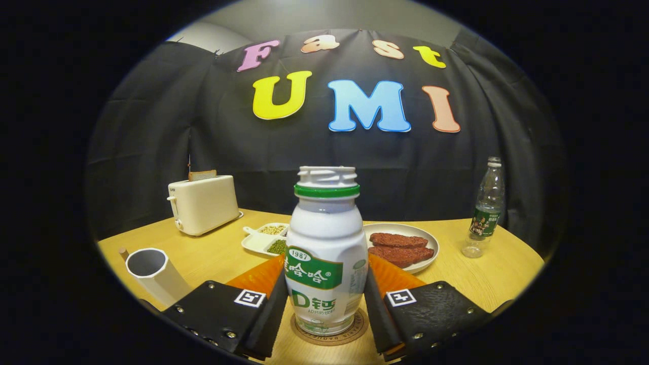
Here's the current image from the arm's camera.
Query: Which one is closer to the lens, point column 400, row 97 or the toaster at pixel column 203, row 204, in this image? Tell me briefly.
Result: The toaster at pixel column 203, row 204, it seems.
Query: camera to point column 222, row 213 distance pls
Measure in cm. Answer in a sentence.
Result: That's 44.4 cm.
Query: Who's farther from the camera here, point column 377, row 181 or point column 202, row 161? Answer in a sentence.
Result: I'd go with point column 202, row 161.
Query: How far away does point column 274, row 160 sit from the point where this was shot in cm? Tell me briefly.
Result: Roughly 70.9 cm from the viewpoint.
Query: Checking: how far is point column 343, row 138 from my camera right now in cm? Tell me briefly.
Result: Estimated at 63.6 cm.
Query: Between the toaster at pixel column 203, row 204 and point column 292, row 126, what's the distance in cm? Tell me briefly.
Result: Around 51.1 cm.
